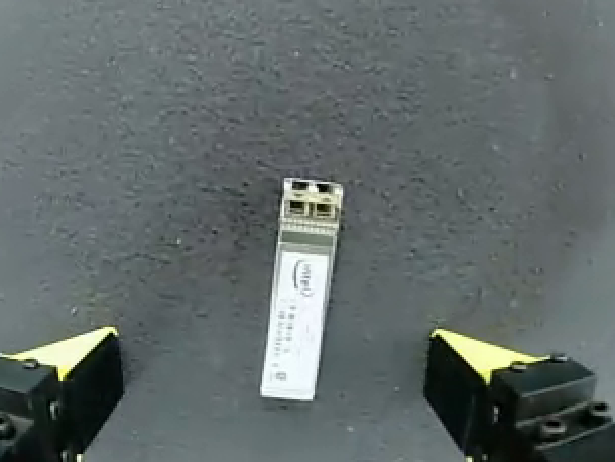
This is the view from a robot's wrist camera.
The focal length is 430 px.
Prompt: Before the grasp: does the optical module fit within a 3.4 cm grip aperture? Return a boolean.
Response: True

